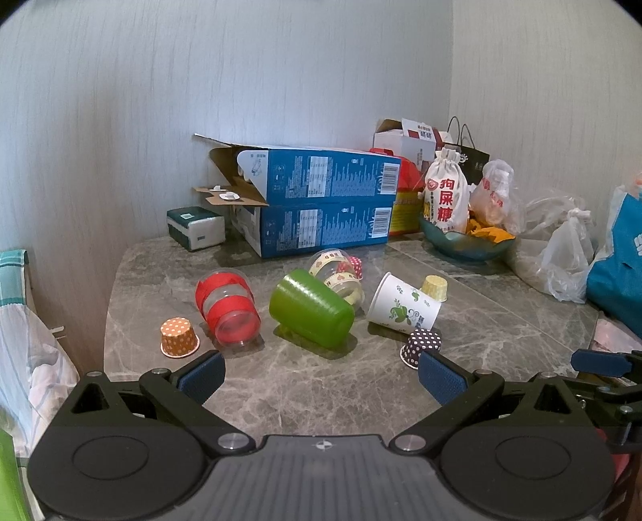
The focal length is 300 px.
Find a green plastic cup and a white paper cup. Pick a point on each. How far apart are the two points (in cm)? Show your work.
Green plastic cup: at (304, 304), depth ≈ 32.4 cm
White paper cup: at (400, 306), depth ≈ 34.4 cm
Offset in the image plane ≈ 11.1 cm
Depth offset = 34.4 − 32.4 = 2.0 cm
Straight-line distance = √(offset in the image plane² + depth offset²) = √(11.1² + 2.0²) = 11.3 cm
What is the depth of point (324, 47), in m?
0.626
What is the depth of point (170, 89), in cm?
50.1
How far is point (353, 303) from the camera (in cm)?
38.9
